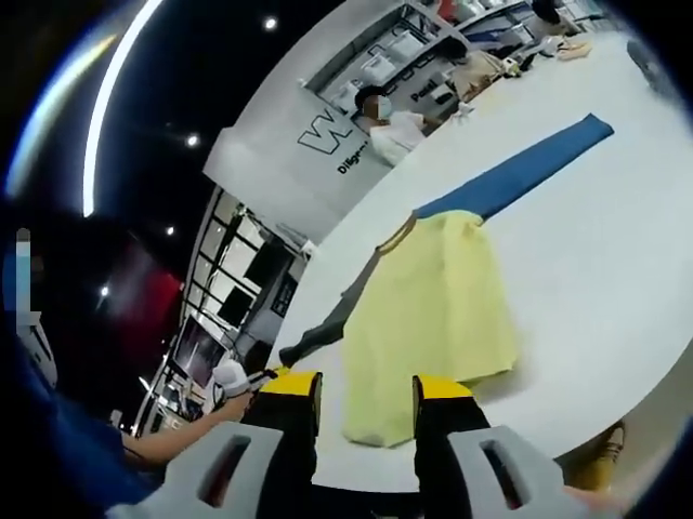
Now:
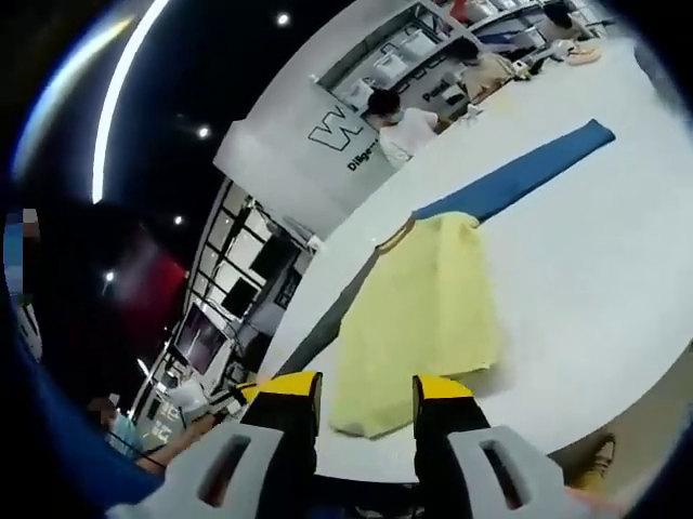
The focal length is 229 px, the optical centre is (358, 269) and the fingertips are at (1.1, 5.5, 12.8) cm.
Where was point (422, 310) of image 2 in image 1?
[431, 312]
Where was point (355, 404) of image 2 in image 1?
[367, 412]
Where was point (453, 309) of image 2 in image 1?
[463, 310]
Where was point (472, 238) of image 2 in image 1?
[477, 236]
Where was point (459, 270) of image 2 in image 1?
[466, 270]
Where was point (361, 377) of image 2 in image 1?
[369, 383]
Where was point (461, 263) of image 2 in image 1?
[467, 262]
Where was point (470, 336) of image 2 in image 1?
[484, 338]
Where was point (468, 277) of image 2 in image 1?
[475, 276]
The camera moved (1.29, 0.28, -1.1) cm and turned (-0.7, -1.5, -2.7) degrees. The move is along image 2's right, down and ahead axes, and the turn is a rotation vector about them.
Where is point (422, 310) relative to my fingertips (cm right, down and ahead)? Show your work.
Same point in image 1: (431, 312)
Lens distortion: too large to triangulate
Estimated depth: about 28.8 cm
Right of the camera: about 8.4 cm
Down from the camera: about 5.4 cm
From the fingertips = (right, down, depth) - fingertips = (8.4, 5.4, 28.8) - (1.1, 5.5, 12.8) = (7.3, -0.1, 16.0) cm
Is that point where the fingertips would close? no
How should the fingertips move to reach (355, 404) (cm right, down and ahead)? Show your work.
Same point in image 1: (367, 412)
Lens distortion: too large to triangulate
Estimated depth: about 24.8 cm
Right of the camera: about -0.4 cm
Down from the camera: about 16.8 cm
From the fingertips = (right, down, depth) - fingertips = (-0.4, 16.8, 24.8) - (1.1, 5.5, 12.8) = (-1.5, 11.3, 12.0) cm
Is that point where the fingertips would close? no
